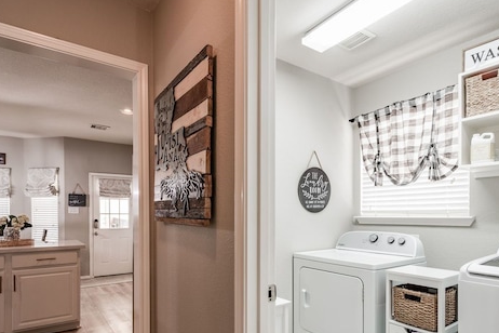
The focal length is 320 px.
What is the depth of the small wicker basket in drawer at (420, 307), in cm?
186.3
